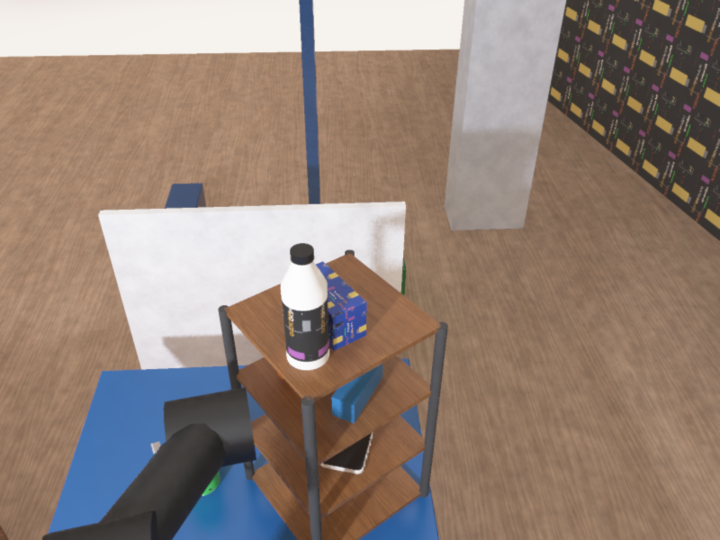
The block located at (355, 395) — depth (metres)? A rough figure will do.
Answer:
~1.0 meters
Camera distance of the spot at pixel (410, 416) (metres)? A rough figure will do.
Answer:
~1.4 meters
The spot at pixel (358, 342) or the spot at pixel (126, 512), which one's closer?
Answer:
The spot at pixel (126, 512)
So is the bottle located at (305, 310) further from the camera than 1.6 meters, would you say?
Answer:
No
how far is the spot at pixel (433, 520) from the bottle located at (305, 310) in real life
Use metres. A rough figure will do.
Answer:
~0.6 meters
